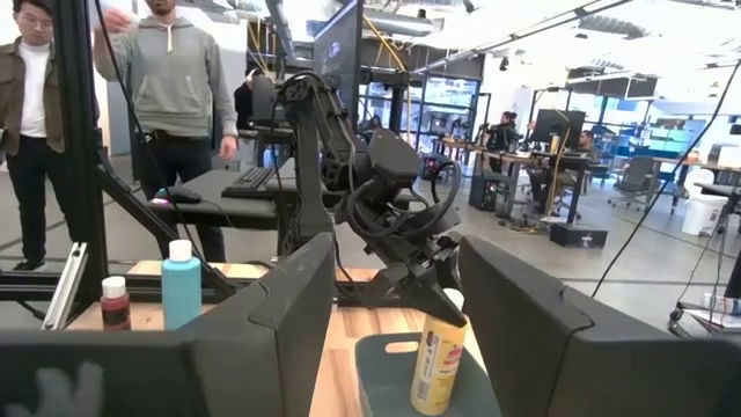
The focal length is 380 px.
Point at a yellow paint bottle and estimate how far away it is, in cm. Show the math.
Location: (438, 365)
Endpoints: (417, 363), (455, 372)
Size in pixels = √((455 - 417)² + (372 - 363)²) = 39 px
Real size ≈ 4.6 cm
Depth = focal length × real size / size in pixels = 380 × 4.6 / 39 = 44.8 cm
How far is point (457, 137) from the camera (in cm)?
577.3
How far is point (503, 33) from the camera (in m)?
5.110
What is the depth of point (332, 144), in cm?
53.4
